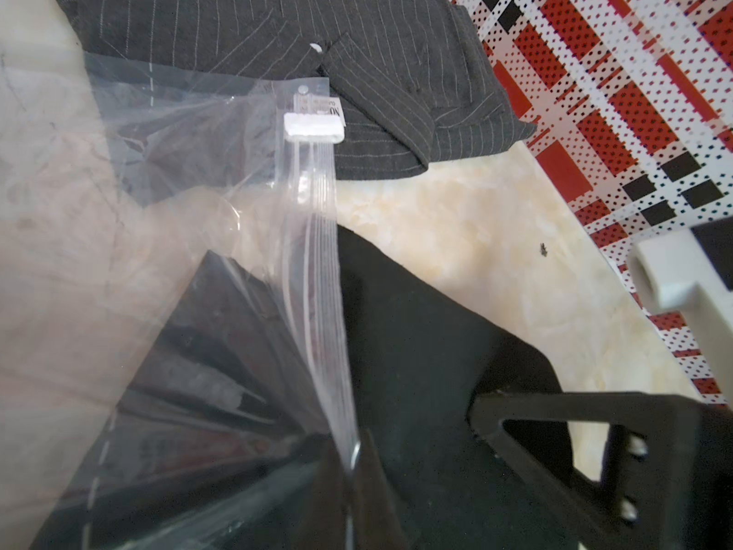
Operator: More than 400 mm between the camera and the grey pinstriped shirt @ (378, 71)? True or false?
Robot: false
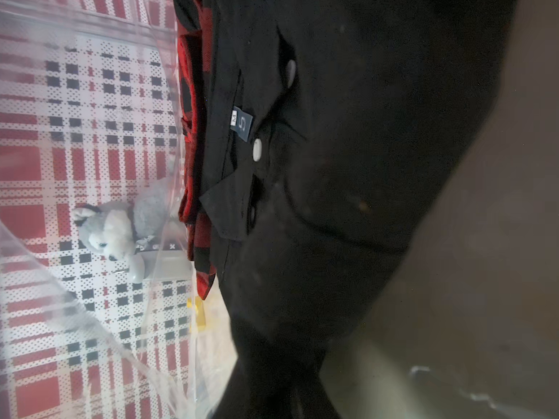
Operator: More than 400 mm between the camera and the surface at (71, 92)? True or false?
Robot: true
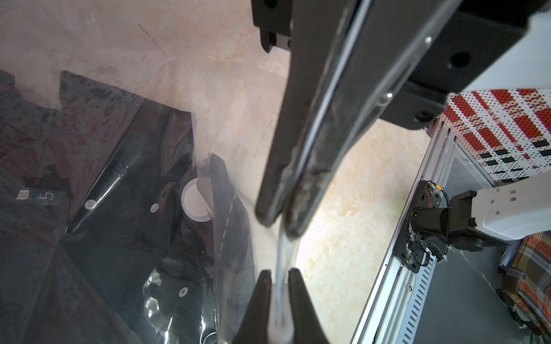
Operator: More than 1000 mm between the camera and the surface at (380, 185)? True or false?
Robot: false
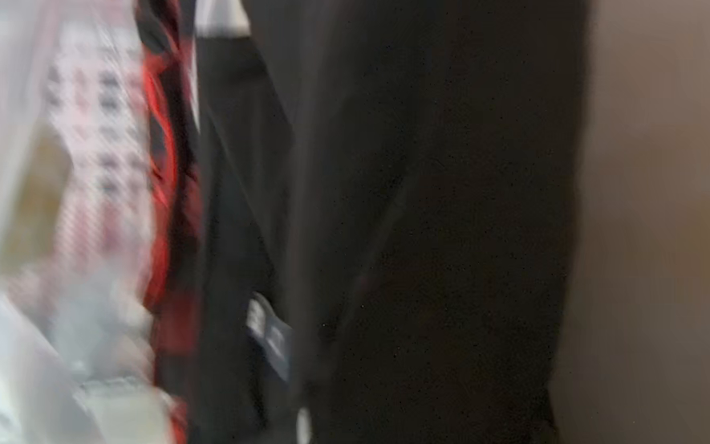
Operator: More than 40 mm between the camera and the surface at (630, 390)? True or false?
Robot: true
